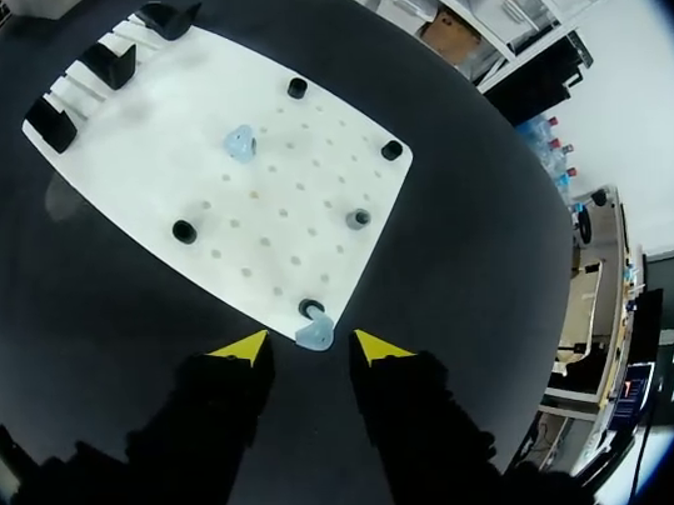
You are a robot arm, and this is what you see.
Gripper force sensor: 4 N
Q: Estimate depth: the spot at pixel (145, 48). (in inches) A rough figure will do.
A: 5 inches
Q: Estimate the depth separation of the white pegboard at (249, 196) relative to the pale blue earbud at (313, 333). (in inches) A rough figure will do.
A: 1 inch
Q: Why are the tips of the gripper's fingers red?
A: They aren't red; they're yellow.
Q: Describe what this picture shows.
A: A gripper with yellow-tipped fingers is over a dark table holding a white board with small holes, black pegs and two small pale blue pieces, with shelves and bottles in the background.
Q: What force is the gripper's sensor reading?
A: 4 N
